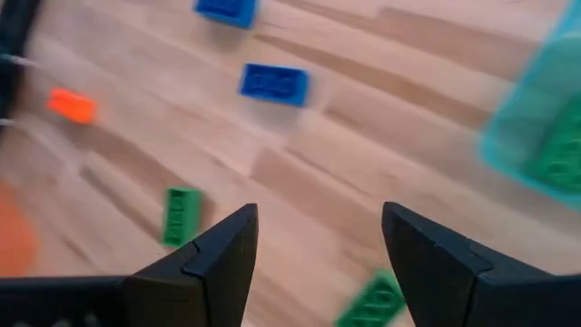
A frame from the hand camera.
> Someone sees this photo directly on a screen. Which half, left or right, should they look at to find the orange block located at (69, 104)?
left
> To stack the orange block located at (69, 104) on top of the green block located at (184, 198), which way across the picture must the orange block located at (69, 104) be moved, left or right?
right
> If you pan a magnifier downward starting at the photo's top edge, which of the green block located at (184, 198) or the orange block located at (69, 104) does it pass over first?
the orange block
